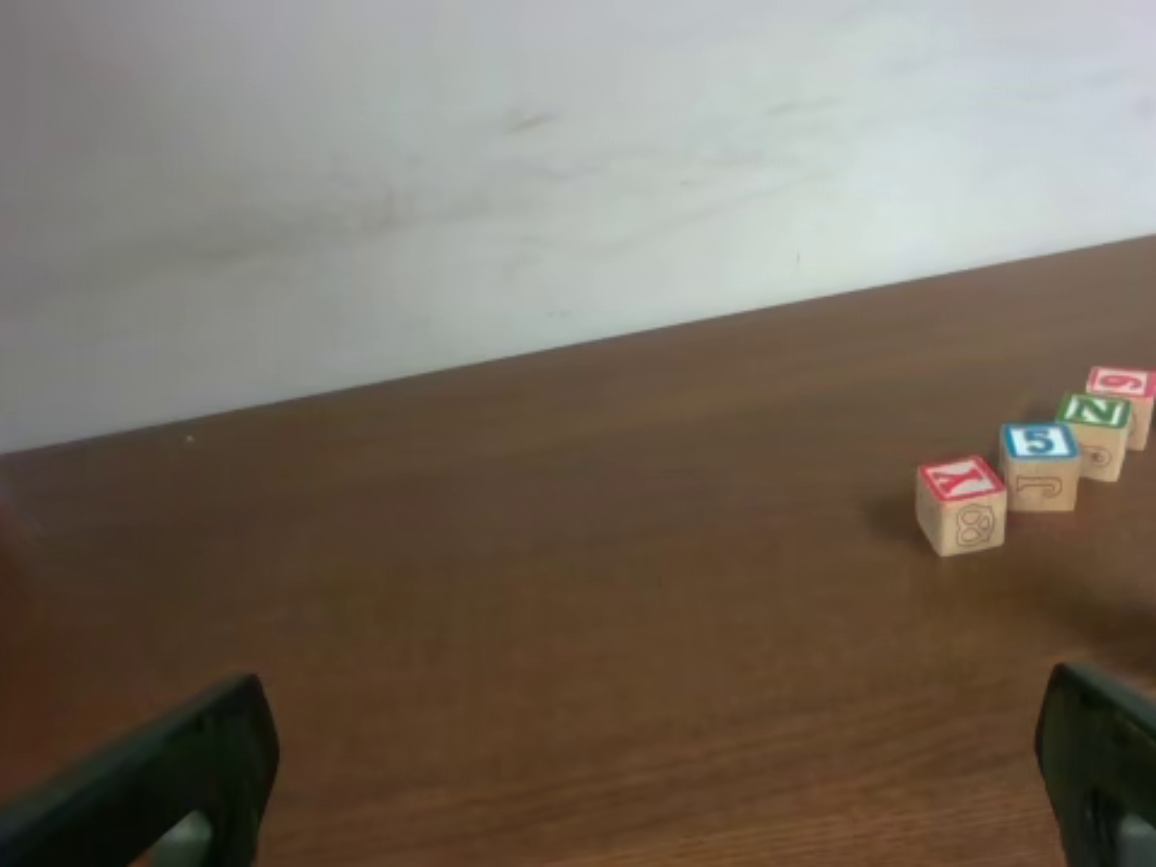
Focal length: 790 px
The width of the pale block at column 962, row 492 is 3.9 centimetres.
